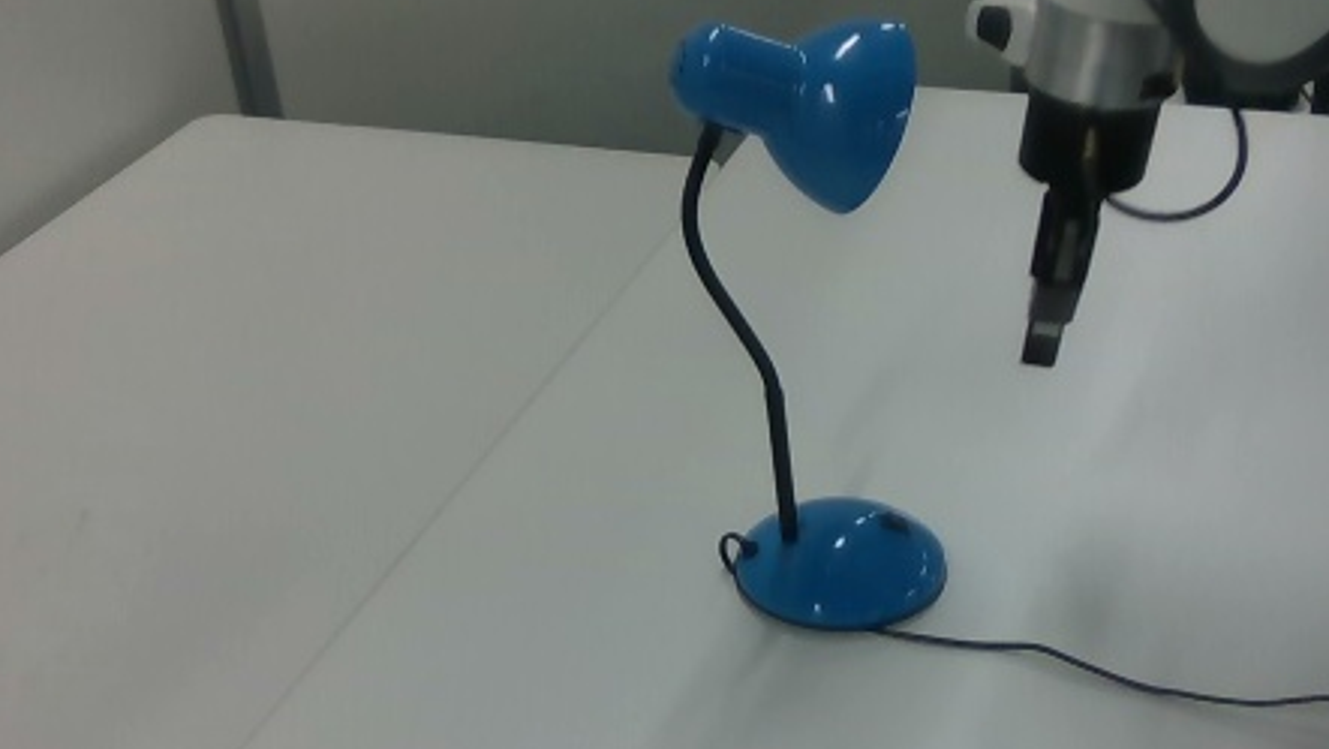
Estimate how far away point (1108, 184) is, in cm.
104.1
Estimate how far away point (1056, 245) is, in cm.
107.2
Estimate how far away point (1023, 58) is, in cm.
104.3
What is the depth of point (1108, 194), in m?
1.044
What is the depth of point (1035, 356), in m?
1.134
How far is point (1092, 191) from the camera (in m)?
1.042
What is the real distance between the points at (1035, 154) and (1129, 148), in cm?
5.2
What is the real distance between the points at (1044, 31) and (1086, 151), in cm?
7.1
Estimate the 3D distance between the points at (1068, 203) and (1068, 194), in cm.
0.5
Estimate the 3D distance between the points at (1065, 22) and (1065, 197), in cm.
10.0
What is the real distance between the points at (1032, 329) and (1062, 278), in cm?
8.4
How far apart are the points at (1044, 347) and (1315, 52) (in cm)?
29.1
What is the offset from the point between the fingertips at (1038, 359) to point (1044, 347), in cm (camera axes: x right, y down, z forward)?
0.0, -0.5, -2.2
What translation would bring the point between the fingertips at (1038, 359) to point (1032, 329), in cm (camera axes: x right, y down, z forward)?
-0.7, -1.6, -1.9
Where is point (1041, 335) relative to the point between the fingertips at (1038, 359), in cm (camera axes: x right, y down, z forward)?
-0.3, -1.2, -2.6
